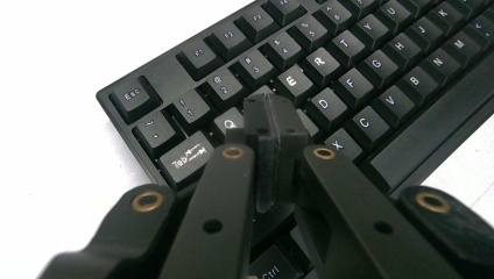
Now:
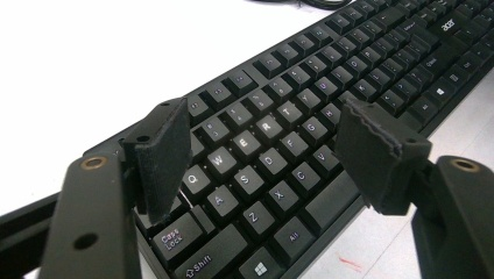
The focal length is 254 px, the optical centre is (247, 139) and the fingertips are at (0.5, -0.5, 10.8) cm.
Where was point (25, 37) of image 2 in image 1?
out of view
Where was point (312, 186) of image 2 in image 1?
[379, 136]
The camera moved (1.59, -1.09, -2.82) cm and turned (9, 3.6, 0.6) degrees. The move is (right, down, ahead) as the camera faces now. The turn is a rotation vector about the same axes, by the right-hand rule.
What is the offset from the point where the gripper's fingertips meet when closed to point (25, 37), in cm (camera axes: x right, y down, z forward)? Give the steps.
In image 1: out of view, so can't triangulate
Depth ~ 20.7 cm
Right of the camera ~ -18.3 cm
Down from the camera ~ -8.4 cm
Offset = (right, down, depth) - fingertips = (-18.3, -8.4, 20.7) - (0.5, -0.5, 10.8) = (-18.8, -7.9, 9.9) cm
Between the fingers? no
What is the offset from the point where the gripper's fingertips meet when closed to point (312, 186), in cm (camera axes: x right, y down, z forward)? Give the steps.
In image 1: (379, 136)
Lens distortion: small
With the camera's turn undone = (379, 136) rotated by (-9, -3.6, -0.6) degrees = (361, 174)
Shift in x = 361 - 312 = 49 px
Pixels from centre = 361 - 247 = 114 px
Depth = (focal length * move right - pixels from centre * move ahead) / shift = (254 * 1.59 - 114 * (-2.82)) / 49 = (403.86 - (-321.48)) / 49 = 725.34 / 49 = 14.8 cm
Right of the camera = (x - centre x) * depth / focal length = (312 - 247) * 14.8 / 254 = 3.8 cm
Down from the camera = (y - centre y) * depth / focal length = (186 - 139) * 14.8 / 254 = 2.7 cm
Offset = (right, down, depth) - fingertips = (3.8, 2.7, 14.8) - (0.5, -0.5, 10.8) = (3.3, 3.2, 4.0) cm
Between the fingers? no
